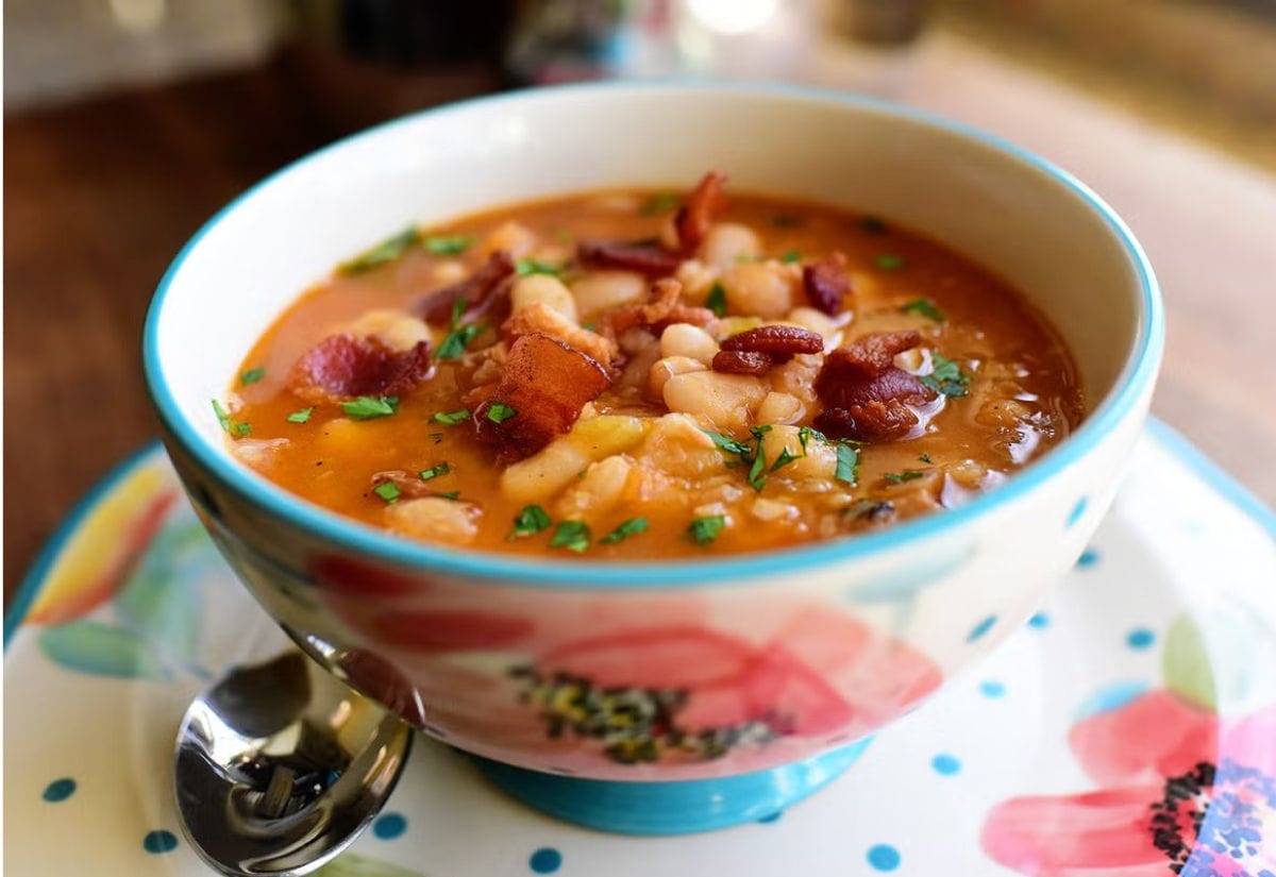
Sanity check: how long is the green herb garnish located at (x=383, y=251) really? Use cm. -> around 1.8 centimetres
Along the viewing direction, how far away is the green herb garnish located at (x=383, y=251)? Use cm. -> Roughly 39.3 centimetres.
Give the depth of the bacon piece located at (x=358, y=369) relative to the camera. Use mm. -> Close to 351 millimetres.
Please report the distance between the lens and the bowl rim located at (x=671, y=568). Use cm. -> The bowl rim located at (x=671, y=568) sits about 25.5 centimetres away.
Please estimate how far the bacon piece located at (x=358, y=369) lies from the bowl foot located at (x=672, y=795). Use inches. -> Roughly 3.8 inches.
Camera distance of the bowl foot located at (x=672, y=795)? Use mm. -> Close to 311 millimetres.
